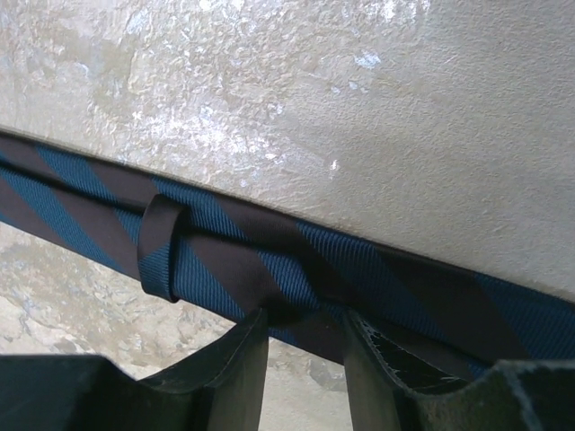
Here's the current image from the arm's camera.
1. Pixel (510, 173) from pixel (169, 259), distance, in inches? Round it.
5 inches
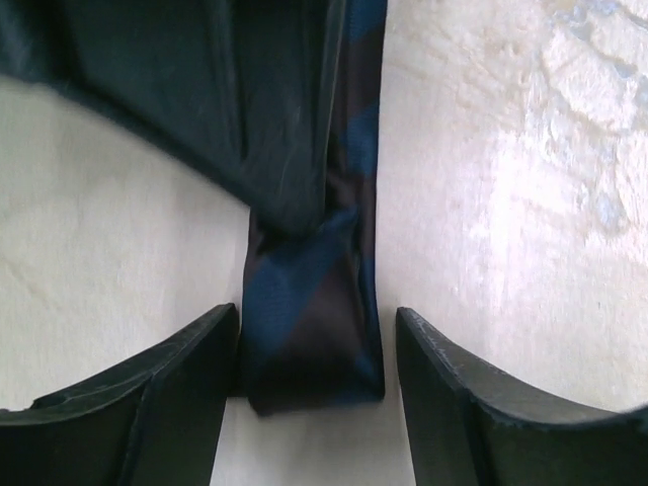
2. Pixel (587, 366) from pixel (232, 38), distance, in inches? Round it.
6 inches
